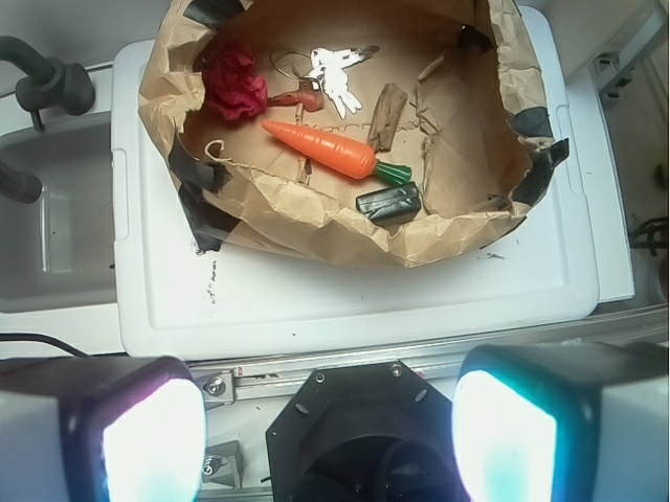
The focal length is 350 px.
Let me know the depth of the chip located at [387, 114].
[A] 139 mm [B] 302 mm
B
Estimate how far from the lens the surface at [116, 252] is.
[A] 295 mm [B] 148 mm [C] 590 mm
A
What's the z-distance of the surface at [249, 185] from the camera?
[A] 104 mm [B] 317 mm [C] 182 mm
C
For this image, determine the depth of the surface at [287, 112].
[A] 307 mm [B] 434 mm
A
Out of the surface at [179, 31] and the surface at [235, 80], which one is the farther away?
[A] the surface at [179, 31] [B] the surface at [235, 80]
B
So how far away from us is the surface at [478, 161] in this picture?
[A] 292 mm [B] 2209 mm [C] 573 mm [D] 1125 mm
A
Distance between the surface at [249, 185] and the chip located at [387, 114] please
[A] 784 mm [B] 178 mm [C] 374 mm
B
